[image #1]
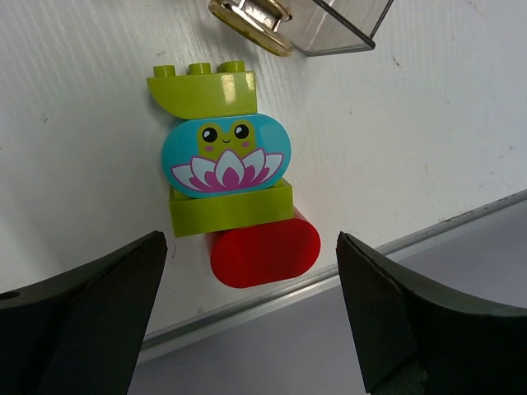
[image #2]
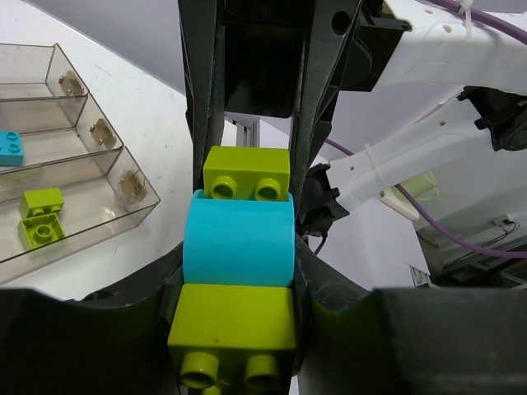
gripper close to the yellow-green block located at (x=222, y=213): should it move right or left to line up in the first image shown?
Left
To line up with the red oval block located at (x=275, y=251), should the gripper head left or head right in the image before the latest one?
Right
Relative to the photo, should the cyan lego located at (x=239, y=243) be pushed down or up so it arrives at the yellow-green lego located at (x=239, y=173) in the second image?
Up
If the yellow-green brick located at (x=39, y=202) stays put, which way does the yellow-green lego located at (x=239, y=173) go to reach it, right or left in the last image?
Left
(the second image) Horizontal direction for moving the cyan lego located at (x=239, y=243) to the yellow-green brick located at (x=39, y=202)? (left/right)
Left
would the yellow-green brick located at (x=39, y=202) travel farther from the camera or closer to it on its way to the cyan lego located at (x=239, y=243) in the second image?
Closer
